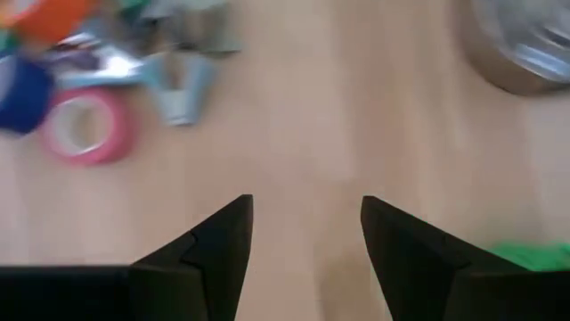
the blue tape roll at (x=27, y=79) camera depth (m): 0.201
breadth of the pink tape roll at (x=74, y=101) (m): 0.064
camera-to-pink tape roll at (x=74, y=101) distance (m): 0.219
